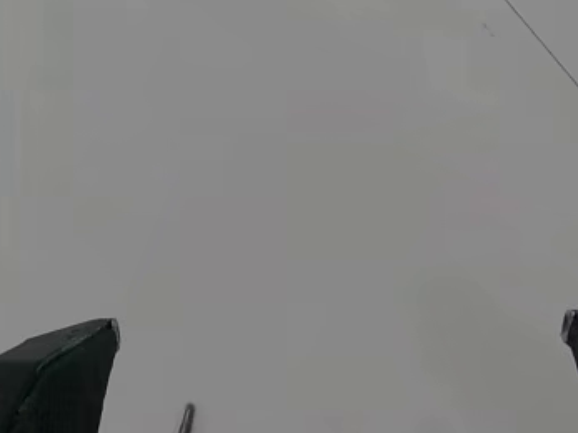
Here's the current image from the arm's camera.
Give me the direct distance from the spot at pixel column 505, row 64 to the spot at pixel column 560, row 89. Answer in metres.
0.028
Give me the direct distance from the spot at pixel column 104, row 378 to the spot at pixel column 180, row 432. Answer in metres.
0.091
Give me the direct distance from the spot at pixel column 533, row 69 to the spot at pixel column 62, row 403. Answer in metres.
0.298
